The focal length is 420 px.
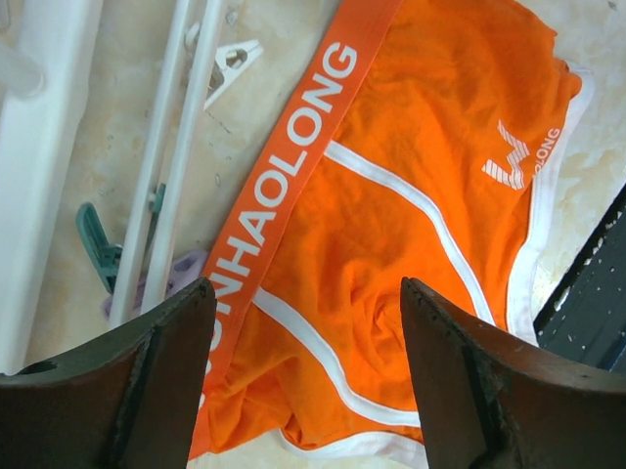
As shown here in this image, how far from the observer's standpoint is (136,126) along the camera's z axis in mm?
216

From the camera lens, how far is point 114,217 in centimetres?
21.8

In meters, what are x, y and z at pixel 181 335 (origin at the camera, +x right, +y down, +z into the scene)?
(-0.034, 0.026, 0.110)

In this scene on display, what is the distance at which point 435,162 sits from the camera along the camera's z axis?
0.242 meters

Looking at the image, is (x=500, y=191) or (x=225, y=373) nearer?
(x=225, y=373)

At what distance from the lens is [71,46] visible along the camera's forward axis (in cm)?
16.8

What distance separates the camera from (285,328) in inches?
8.31

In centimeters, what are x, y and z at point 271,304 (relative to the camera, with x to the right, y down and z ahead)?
(-2.1, 3.5, 21.3)

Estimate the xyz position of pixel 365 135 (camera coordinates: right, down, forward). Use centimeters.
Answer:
(2.9, -5.5, 23.4)

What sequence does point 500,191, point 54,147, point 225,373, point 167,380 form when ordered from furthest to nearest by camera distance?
point 500,191 → point 225,373 → point 54,147 → point 167,380

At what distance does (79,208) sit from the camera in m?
0.212

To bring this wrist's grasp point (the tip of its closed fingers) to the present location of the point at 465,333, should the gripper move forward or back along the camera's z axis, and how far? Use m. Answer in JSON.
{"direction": "back", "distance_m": 0.055}

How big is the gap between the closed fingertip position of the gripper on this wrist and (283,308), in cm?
6.8

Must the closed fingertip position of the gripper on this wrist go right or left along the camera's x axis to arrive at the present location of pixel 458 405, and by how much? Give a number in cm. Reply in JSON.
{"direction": "right", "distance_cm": 3.4}

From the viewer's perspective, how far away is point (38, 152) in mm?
166

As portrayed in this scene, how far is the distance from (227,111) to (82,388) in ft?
0.610

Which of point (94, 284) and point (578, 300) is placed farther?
point (578, 300)

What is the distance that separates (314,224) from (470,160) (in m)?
0.097

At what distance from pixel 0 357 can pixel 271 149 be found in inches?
6.08

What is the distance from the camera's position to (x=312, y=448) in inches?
9.32

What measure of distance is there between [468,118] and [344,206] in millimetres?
87

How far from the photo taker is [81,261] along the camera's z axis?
21.5 cm

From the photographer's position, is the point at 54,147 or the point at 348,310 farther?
the point at 348,310

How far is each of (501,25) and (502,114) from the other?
0.050m

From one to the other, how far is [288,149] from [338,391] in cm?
13.0

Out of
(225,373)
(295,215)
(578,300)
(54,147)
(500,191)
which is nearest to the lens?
(54,147)

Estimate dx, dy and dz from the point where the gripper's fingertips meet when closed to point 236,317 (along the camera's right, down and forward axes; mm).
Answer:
(-36, 22, 60)
